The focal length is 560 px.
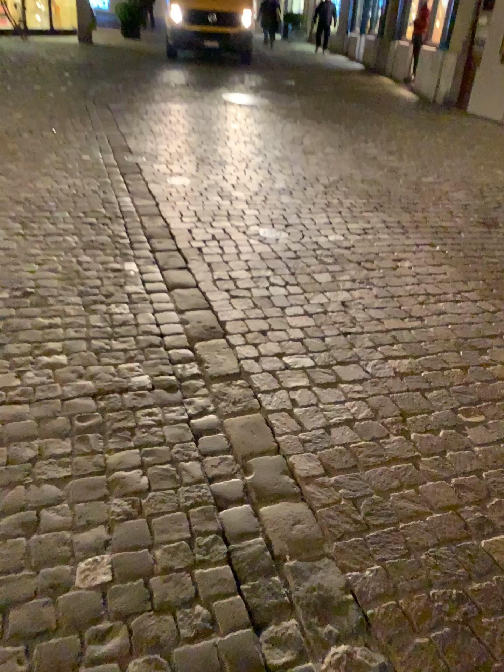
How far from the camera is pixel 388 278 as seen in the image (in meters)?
3.00

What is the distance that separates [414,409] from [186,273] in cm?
138

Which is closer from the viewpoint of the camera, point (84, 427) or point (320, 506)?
point (320, 506)

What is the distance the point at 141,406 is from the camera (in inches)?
75.2

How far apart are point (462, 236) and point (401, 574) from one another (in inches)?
109

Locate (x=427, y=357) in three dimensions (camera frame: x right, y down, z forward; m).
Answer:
(0.74, 0.12, 2.34)

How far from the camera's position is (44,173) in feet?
13.4

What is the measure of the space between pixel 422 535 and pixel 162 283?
1703 millimetres

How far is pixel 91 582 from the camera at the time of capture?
4.32ft

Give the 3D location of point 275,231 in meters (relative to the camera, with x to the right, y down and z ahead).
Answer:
(0.15, -0.61, 3.48)

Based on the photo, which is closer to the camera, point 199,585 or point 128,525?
point 199,585

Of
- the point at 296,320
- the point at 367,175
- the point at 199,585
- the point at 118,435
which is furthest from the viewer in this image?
the point at 367,175

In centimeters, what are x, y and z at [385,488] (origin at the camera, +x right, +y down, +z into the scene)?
(40, 48, 167)

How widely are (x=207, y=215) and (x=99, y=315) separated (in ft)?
4.71

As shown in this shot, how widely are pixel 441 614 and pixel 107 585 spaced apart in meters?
0.80

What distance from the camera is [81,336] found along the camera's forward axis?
2252mm

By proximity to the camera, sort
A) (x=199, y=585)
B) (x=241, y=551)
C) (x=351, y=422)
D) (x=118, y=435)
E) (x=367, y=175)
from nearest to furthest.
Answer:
(x=199, y=585)
(x=241, y=551)
(x=118, y=435)
(x=351, y=422)
(x=367, y=175)

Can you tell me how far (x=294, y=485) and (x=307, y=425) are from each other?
0.28 metres

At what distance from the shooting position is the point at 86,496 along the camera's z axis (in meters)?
1.54

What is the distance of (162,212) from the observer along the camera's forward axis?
3.60 meters

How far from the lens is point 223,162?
4.74 m

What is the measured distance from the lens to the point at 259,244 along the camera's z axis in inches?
129

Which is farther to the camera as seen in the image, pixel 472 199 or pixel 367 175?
pixel 367 175
